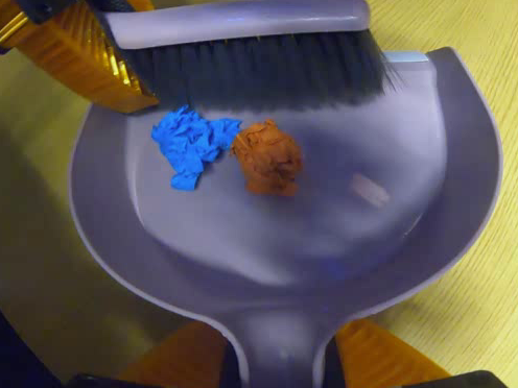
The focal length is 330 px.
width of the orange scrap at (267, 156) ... 1.2 inches
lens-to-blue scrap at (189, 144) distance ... 6.7 inches
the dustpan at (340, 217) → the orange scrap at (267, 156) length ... 1.9 inches
